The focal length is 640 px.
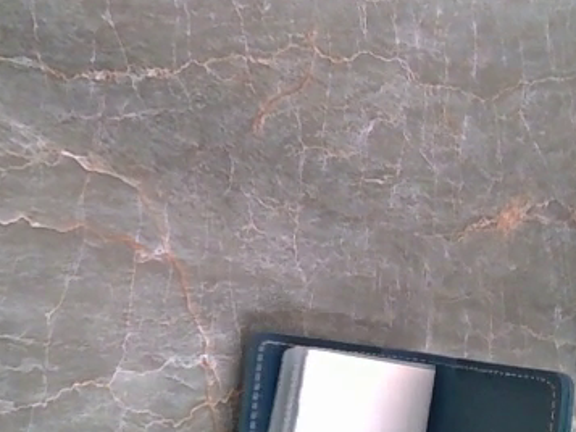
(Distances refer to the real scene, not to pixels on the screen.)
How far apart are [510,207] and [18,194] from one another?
0.198 metres

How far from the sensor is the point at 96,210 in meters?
0.178

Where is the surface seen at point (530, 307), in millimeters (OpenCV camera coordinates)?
(103, 40, 281)

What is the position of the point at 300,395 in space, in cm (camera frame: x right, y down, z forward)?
(0.4, 5.5, 19.2)

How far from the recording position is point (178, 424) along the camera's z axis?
0.188 m

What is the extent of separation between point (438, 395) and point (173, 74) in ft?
0.447

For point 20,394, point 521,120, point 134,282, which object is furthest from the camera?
point 521,120

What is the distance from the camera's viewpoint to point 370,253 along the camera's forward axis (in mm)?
233

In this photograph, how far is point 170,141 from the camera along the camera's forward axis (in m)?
0.192

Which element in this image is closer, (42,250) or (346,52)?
(42,250)

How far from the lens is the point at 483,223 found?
266 millimetres

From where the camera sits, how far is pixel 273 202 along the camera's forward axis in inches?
8.33

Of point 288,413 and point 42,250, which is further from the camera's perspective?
point 288,413

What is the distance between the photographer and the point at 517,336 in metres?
0.275

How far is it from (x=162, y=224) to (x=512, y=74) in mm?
169

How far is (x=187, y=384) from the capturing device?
191 millimetres

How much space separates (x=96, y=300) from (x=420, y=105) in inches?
5.64

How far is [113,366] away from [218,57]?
0.101 metres

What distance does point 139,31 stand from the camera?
0.189m

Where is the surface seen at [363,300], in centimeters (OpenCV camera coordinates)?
(2.7, 3.1, 23.1)

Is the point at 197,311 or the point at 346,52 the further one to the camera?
the point at 346,52

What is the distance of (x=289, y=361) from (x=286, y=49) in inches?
4.06

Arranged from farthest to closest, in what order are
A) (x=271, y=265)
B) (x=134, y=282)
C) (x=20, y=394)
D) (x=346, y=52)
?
(x=346, y=52)
(x=271, y=265)
(x=134, y=282)
(x=20, y=394)
